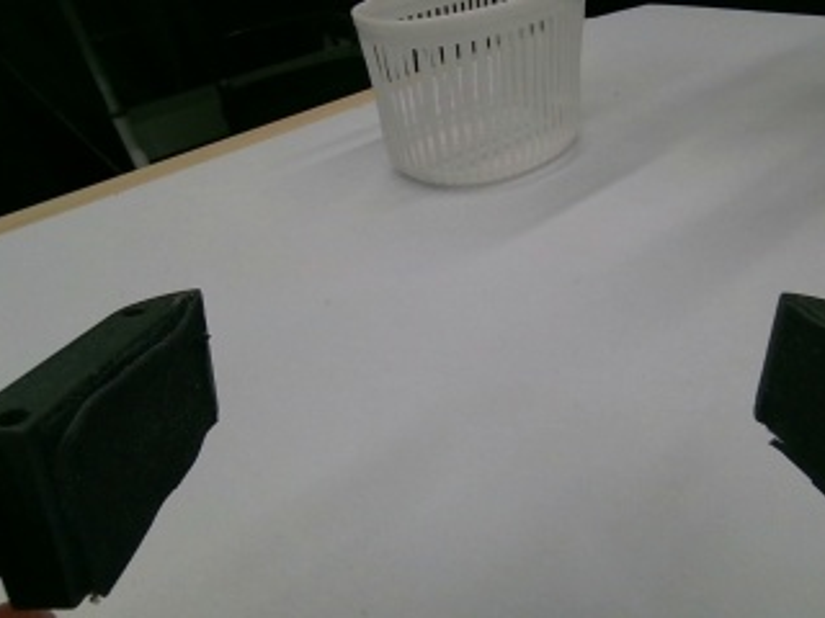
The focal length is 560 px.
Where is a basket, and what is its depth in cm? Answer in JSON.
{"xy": [475, 86], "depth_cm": 29.6}
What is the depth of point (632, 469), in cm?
17.1
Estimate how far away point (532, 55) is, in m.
0.295
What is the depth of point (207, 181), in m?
0.389
